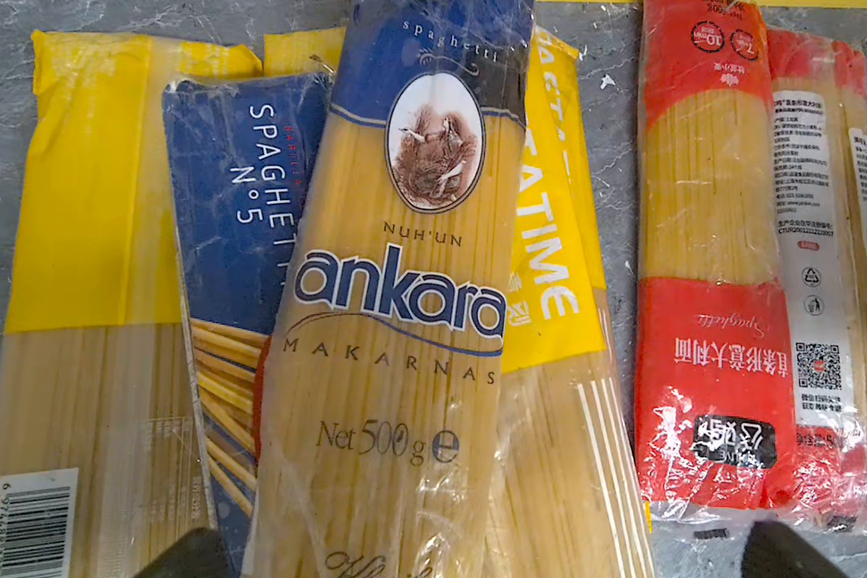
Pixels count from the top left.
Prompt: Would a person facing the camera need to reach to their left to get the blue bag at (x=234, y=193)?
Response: no

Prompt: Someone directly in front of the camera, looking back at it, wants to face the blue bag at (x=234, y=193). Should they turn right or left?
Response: right

